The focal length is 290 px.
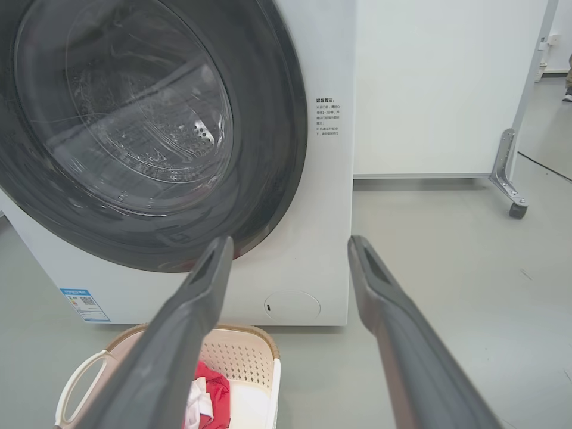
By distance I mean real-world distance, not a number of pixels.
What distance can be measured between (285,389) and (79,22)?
2.050 feet

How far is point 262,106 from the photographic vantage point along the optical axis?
367 millimetres

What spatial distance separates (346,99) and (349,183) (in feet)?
0.37

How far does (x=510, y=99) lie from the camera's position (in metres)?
0.88

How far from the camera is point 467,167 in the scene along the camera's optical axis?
99.4 centimetres

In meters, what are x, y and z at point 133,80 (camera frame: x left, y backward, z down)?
(0.209, -0.425, -0.184)

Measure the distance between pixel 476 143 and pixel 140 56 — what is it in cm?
98.7

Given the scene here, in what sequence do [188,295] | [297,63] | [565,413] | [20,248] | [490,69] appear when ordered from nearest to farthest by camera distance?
[188,295] → [297,63] → [565,413] → [490,69] → [20,248]

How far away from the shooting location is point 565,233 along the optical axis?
0.78 metres

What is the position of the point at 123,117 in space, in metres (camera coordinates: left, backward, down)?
(0.239, -0.454, -0.143)

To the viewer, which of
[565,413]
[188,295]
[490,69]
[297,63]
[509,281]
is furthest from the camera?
[490,69]

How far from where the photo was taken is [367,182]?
1215 millimetres

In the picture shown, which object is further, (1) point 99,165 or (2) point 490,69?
(2) point 490,69

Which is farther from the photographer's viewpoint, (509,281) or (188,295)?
(509,281)

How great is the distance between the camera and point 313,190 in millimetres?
434

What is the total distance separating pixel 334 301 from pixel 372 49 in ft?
2.40

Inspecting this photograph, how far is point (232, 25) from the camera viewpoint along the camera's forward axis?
1.076 feet

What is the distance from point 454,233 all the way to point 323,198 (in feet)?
1.98

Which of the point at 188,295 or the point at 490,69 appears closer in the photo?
the point at 188,295

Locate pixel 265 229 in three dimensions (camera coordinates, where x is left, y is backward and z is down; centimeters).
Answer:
(3.1, -44.2, 2.3)

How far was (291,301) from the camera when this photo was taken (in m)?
0.56

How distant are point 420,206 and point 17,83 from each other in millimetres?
1023

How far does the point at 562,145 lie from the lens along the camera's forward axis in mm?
1327
